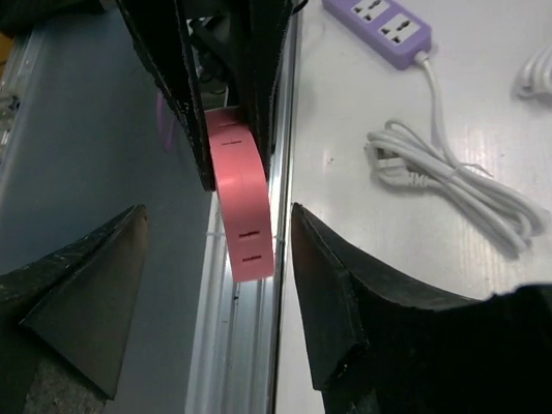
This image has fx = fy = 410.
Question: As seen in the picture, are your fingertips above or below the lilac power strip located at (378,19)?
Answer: The fingertips appear below the lilac power strip located at (378,19) in the picture.

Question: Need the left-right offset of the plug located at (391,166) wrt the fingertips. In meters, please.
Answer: 0.166 m to the right or so.

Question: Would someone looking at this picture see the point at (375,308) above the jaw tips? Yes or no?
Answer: No.

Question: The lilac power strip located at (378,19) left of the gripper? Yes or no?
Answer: no

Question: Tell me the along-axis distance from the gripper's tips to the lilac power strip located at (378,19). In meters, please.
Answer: About 0.362 m.

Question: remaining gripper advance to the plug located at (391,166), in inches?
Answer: 7.1 in ahead.

